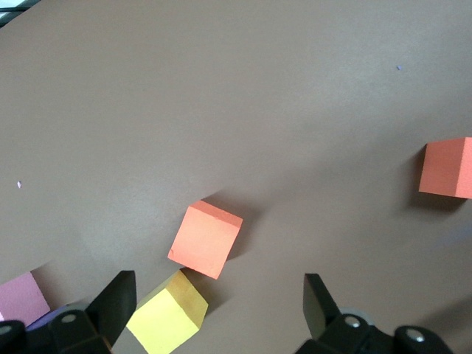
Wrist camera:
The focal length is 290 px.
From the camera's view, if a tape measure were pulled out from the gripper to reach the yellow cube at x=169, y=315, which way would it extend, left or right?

left

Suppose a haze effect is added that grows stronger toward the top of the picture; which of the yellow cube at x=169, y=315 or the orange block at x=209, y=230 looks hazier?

the orange block

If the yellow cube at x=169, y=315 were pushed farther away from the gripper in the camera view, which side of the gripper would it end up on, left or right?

left

